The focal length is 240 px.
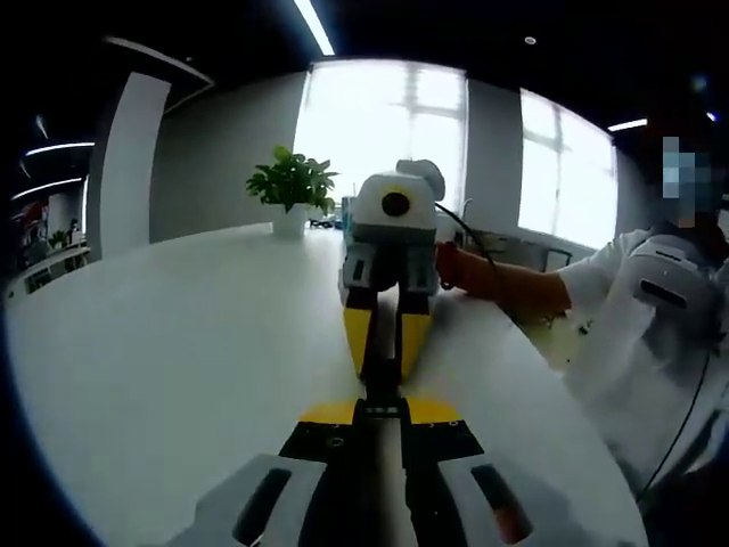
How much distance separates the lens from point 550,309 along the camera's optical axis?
322 mm

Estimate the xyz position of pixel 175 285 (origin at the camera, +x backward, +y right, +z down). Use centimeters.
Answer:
(-29.3, -32.4, -0.2)

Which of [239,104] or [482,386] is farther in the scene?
[239,104]

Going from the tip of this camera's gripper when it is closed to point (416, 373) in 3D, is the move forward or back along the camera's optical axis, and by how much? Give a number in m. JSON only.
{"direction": "forward", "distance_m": 0.054}

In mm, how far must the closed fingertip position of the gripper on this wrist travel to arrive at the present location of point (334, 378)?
51

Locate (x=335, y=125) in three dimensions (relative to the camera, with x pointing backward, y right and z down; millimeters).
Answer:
(-2042, -411, -1640)

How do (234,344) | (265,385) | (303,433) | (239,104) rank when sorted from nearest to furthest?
(303,433), (265,385), (234,344), (239,104)

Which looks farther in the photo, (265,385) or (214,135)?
(214,135)

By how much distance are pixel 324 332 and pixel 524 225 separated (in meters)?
2.653

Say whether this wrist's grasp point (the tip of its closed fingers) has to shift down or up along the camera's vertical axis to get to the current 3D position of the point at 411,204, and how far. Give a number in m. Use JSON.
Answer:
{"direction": "up", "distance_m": 0.124}

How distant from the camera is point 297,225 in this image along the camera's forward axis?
893 millimetres

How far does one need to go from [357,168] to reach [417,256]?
2272 millimetres

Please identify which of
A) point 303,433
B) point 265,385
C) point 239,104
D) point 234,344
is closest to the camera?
point 303,433

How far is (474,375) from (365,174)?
92.18 inches

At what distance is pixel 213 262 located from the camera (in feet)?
1.443

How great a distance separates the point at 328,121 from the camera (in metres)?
2.025

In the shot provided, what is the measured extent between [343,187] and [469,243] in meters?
1.337

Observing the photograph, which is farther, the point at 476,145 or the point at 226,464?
the point at 476,145

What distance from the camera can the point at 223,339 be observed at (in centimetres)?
18.9

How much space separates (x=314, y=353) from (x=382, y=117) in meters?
2.521

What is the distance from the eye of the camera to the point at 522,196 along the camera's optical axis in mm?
2087

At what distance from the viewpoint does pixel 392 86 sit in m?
1.863

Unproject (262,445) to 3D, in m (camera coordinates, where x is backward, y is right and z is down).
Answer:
(-0.100, -0.061, 0.086)

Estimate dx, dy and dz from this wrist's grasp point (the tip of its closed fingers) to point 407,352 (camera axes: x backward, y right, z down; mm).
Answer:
(-34, 24, -6)

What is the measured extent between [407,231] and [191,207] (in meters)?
3.137

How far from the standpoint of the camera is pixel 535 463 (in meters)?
0.088

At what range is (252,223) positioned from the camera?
89.15 inches
